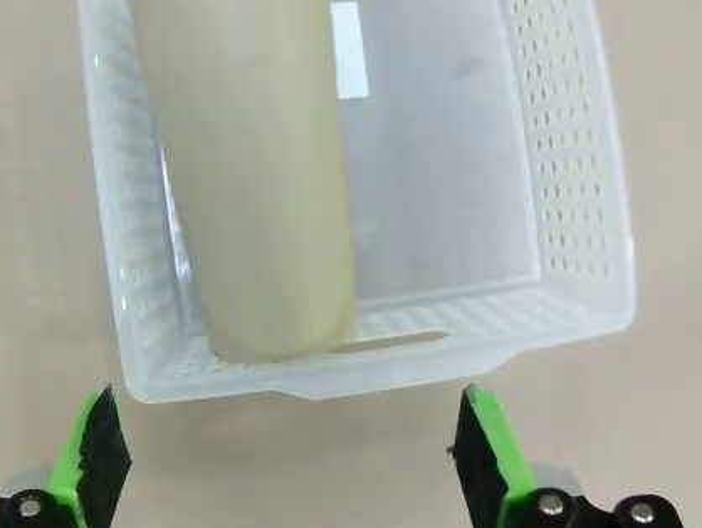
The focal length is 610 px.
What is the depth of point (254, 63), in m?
0.219
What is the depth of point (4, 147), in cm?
29.7
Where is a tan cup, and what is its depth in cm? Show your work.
Position in the image: (251, 177)
Opposite edges: (166, 169), (342, 140)
Apparent span = sqrt((342 - 166)**2 + (169 - 140)**2) = 178 px
Physical span ~ 7.2 cm
Distance from the camera = focal length * physical span / apparent span = 610 * 7.2 / 178 = 24.7 cm
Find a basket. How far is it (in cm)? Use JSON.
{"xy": [571, 143], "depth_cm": 25.8}
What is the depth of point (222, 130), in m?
0.226
